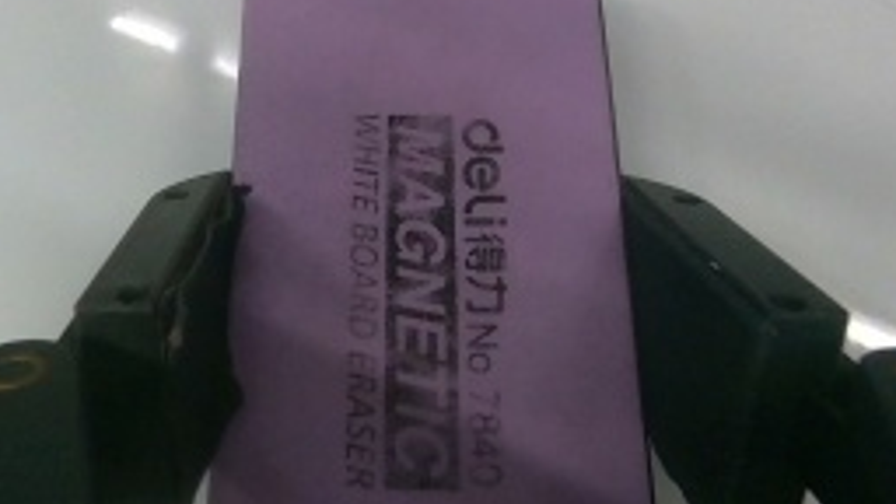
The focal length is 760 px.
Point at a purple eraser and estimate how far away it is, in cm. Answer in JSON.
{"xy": [432, 477], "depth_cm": 7.9}
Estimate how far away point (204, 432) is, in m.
0.078
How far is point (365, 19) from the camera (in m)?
0.093
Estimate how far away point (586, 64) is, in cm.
8.9
